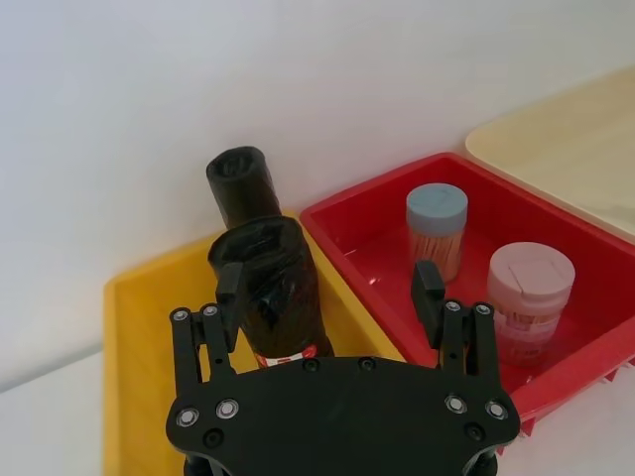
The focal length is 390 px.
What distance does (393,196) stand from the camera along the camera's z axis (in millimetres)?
411

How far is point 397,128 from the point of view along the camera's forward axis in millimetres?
390

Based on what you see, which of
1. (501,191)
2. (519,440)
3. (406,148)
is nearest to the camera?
(519,440)

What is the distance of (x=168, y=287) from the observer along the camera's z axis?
361 millimetres

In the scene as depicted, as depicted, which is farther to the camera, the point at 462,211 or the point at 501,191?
the point at 501,191

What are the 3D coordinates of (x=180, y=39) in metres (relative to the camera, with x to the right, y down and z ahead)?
(-0.095, -0.138, 0.268)

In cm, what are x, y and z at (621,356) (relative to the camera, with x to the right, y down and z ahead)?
(17.3, 6.7, 21.9)

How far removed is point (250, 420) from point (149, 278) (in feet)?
0.929

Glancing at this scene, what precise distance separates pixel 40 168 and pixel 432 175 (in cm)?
35.0

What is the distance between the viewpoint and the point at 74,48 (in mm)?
245

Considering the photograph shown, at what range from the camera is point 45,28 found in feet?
0.767

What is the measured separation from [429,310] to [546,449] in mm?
181

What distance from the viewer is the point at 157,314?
1.221 feet

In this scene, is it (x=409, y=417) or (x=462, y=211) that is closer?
(x=409, y=417)

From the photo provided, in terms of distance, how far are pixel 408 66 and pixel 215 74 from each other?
0.589 ft

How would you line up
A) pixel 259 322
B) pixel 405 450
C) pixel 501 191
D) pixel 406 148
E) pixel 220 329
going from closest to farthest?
pixel 405 450 → pixel 220 329 → pixel 259 322 → pixel 501 191 → pixel 406 148

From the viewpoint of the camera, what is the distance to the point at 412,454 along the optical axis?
9.0 centimetres

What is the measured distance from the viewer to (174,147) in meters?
0.300

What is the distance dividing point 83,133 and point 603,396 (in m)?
0.410

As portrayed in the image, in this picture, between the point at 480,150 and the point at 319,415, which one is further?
the point at 480,150

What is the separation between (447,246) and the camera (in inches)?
13.29

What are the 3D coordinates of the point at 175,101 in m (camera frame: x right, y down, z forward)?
(-0.104, -0.101, 0.286)

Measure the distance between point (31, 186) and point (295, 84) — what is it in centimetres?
20.9
